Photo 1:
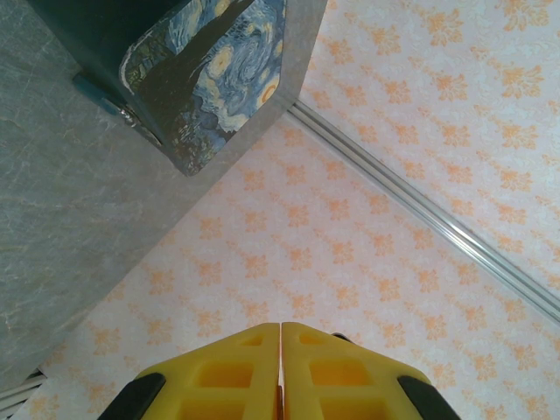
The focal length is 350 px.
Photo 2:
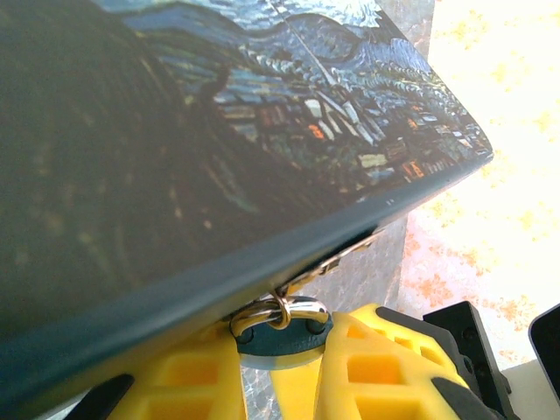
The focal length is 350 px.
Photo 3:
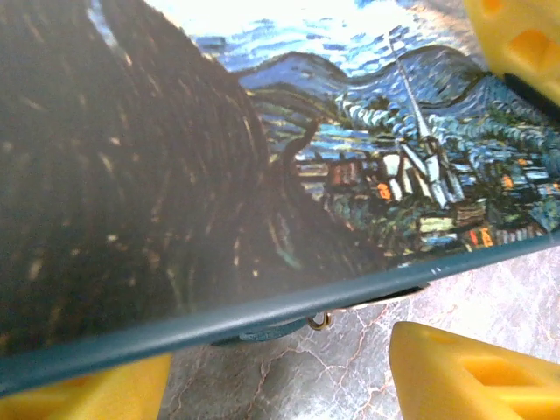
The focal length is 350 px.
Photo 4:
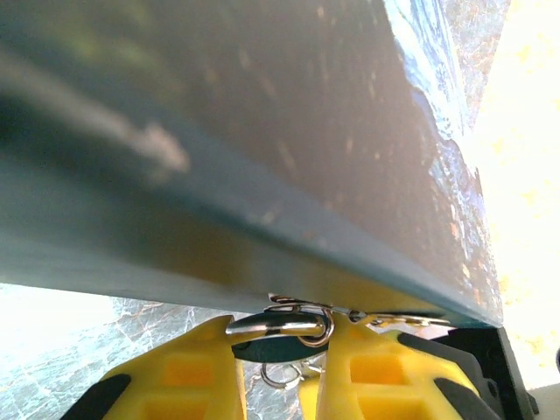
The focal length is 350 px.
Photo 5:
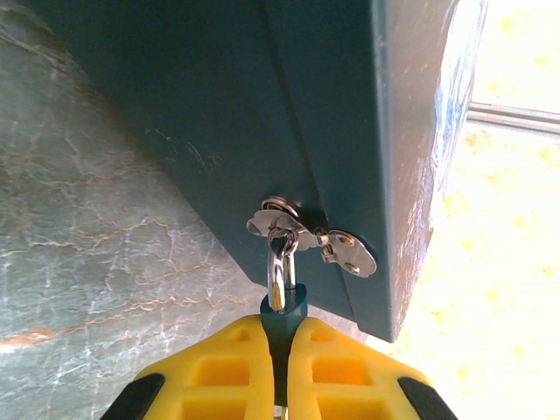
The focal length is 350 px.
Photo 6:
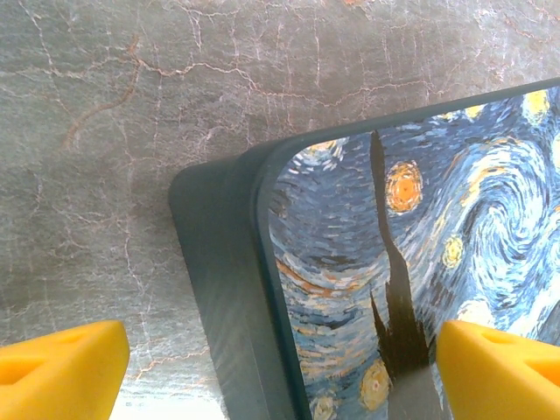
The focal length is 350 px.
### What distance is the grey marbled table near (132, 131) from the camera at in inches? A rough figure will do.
It's 5 inches away.

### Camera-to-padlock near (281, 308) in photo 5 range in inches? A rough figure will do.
3 inches or so.

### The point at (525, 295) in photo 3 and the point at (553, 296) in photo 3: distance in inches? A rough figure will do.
About 1 inch, straight-line.

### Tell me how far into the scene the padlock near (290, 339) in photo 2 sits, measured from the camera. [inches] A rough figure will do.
That's 3 inches.

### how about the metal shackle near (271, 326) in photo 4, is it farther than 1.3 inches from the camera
Yes

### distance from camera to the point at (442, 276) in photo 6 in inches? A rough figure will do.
I'd estimate 4 inches.

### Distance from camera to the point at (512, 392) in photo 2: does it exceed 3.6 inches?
Yes

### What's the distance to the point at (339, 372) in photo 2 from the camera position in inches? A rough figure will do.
3 inches.

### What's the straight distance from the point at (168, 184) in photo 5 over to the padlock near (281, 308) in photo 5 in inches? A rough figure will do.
About 3 inches apart.

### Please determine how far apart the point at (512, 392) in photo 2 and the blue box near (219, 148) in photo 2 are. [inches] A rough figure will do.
6 inches

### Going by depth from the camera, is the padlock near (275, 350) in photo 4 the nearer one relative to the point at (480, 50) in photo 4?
Yes

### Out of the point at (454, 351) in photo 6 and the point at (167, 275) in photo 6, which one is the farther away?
The more distant is the point at (167, 275) in photo 6.

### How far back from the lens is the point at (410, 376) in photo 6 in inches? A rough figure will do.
The depth is 3 inches.

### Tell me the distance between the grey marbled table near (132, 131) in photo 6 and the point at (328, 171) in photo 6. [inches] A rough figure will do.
Roughly 3 inches in a straight line.

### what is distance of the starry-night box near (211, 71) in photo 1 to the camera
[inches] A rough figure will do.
I'd estimate 9 inches.

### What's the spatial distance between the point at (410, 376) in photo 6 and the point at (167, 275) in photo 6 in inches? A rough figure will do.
Just about 3 inches.

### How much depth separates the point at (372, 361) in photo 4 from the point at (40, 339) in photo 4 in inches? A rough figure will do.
It's 2 inches deeper.

